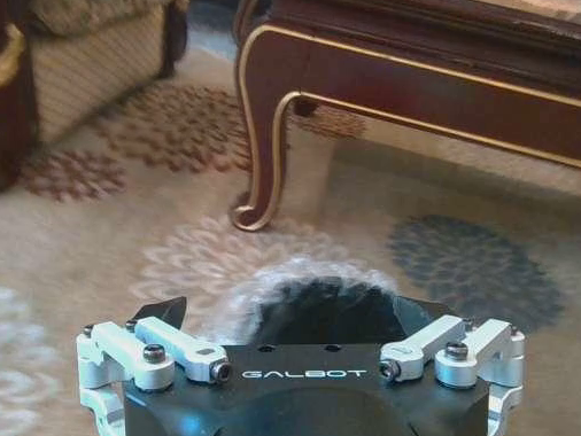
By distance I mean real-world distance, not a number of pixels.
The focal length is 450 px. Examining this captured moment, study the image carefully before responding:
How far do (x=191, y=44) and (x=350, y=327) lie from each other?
179.2 centimetres

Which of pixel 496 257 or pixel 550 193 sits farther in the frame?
pixel 550 193

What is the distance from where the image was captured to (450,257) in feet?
3.390

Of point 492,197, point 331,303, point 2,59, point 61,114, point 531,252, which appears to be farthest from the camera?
point 492,197

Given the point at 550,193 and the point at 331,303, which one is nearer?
the point at 331,303

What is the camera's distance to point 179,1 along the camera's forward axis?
1414mm

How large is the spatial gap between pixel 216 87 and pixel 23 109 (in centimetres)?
82.9

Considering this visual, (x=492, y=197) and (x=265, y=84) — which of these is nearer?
(x=265, y=84)

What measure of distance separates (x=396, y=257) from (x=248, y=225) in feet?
1.071

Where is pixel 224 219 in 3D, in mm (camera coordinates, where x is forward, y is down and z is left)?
(971, 3, 143)

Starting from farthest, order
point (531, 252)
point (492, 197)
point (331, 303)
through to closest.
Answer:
1. point (492, 197)
2. point (531, 252)
3. point (331, 303)

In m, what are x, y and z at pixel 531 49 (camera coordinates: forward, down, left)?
(0.668, -0.247, -0.352)

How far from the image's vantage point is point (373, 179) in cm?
126.7

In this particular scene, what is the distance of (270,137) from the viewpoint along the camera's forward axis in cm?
83.2

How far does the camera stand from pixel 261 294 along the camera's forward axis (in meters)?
0.417

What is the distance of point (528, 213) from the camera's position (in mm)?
1286

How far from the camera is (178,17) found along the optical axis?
1.444m

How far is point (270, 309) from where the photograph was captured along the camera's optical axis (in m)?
0.425

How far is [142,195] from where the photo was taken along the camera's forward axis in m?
0.980

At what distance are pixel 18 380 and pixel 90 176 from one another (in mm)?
523

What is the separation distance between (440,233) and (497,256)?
135 millimetres

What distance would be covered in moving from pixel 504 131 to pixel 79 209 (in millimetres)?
803

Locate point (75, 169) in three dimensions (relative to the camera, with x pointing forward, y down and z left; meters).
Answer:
(1.005, -0.112, 0.494)
